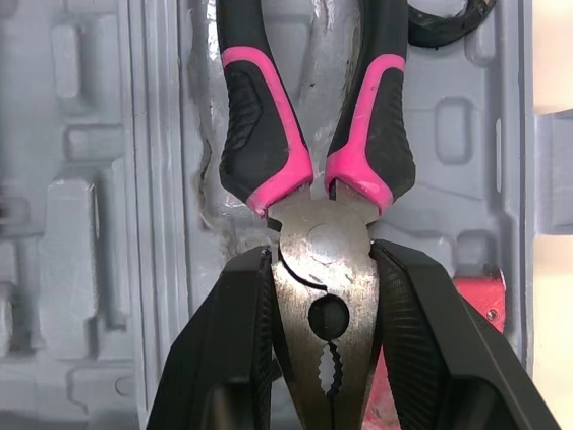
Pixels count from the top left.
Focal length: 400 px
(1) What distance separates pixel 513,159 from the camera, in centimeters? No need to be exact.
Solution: I'd estimate 14cm.
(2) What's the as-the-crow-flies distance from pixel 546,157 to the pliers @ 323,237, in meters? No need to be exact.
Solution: ~0.09m
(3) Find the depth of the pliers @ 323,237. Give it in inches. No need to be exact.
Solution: Somewhere near 4in.
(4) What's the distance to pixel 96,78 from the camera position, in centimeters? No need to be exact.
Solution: The depth is 14cm.
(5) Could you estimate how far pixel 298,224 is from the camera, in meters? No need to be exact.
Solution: About 0.09m from the camera.
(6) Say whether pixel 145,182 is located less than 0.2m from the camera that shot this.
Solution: yes
